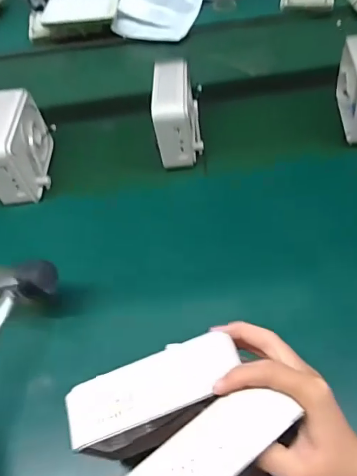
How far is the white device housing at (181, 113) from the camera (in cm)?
57.6
